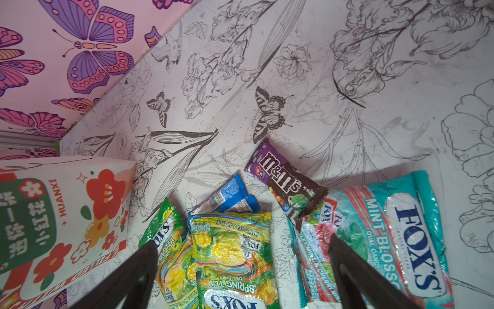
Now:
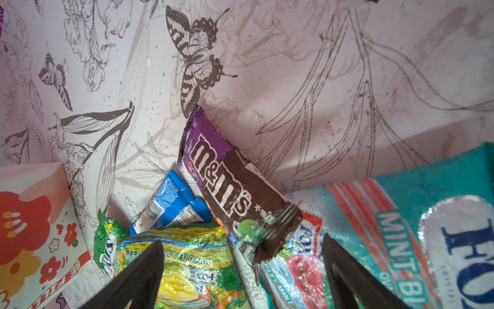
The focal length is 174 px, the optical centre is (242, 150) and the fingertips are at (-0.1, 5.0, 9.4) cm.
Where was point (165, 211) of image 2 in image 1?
[226, 200]
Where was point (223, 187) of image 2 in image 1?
[284, 178]
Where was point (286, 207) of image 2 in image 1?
[321, 187]
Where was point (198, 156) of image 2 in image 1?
[266, 162]
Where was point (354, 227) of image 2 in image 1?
[354, 206]
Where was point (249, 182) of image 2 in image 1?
[299, 177]
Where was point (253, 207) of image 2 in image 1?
[302, 188]
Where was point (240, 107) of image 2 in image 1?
[291, 142]
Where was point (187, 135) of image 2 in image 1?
[256, 152]
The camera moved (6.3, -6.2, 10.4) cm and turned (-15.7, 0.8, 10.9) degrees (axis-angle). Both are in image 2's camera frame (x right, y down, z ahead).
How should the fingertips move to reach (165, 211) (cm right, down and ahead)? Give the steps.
In image 1: (226, 200)
Lens distortion: small
Without the rotation = (226, 200) rotated by (15.7, -0.8, -10.9) degrees = (229, 154)
Parallax in x = 229 − 165 = 64 px
Pixels from centre = 229 − 242 = -13 px
Depth = (focal length × move right − pixels from centre × move ahead) / parallax = (174 × 6.3 − (-13) × 10.4) / 64 = (1096.2 − (-135.2)) / 64 = 1231.4 / 64 = 19.2 cm
Right of the camera ≈ -8.4 cm
Down from the camera ≈ 6.2 cm
From the fingertips = (right, down, depth) − fingertips = (-8.4, 6.2, 19.2) − (-0.1, 5.0, 9.4) = (-8.3, 1.2, 9.8) cm
Between the fingers? no
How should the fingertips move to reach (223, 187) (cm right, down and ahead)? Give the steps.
In image 1: (284, 178)
Lens distortion: small
Without the rotation = (284, 178) rotated by (15.7, -0.8, -10.9) degrees = (281, 122)
Parallax in y = 122 − 187 = -65 px
Pixels from centre = 122 − 150 = -28 px
Depth = (focal length × move down − pixels from centre × move ahead) / parallax = (174 × (-6.2) − (-28) × 10.4) / (-65) = (-1078.8 − (-291.2)) / (-65) = -787.6 / (-65) = 12.1 cm
Right of the camera ≈ -1.3 cm
Down from the camera ≈ 2.4 cm
From the fingertips = (right, down, depth) − fingertips = (-1.3, 2.4, 12.1) − (-0.1, 5.0, 9.4) = (-1.2, -2.6, 2.7) cm
Between the fingers? no
